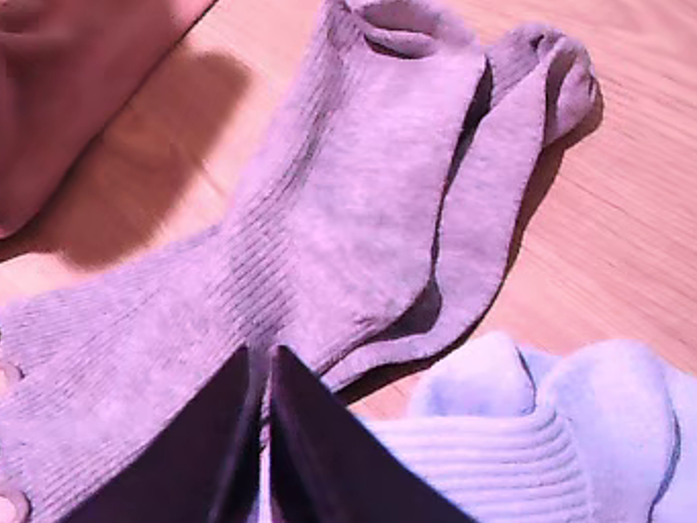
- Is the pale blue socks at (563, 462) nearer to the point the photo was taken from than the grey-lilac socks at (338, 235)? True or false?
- True.
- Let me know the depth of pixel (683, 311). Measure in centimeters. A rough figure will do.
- Estimated at 31 cm.
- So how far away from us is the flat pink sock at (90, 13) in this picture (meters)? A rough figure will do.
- Somewhere near 0.38 m.
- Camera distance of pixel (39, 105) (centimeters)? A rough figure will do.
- I'd say 35 cm.
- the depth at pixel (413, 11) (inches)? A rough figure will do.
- Its depth is about 13 in.
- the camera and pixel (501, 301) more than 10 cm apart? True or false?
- True.
